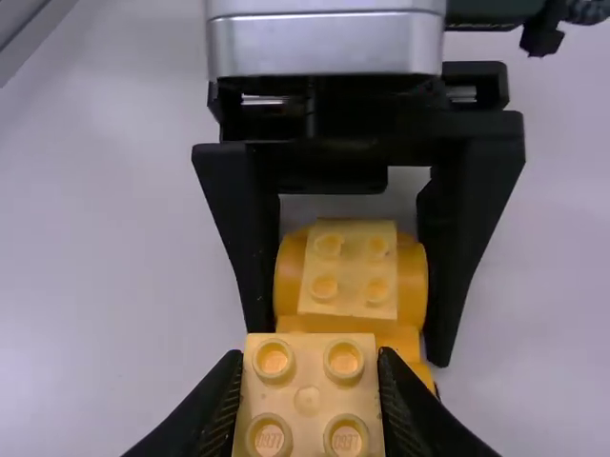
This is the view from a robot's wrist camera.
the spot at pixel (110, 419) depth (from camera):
0.141 m
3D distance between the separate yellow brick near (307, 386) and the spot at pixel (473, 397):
0.084 m
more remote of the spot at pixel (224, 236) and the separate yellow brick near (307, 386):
the spot at pixel (224, 236)
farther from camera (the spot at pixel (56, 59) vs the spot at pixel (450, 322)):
the spot at pixel (56, 59)
